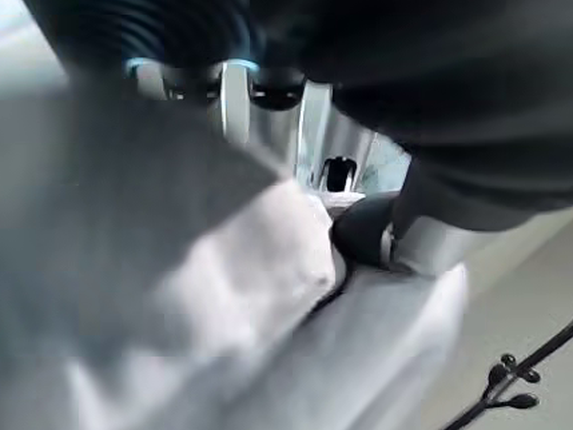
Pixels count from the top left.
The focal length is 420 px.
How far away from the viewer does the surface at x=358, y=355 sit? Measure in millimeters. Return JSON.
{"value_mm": 87}
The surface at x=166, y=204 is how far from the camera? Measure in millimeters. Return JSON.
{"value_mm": 90}
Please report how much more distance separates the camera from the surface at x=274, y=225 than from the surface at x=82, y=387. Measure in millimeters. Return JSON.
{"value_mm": 23}
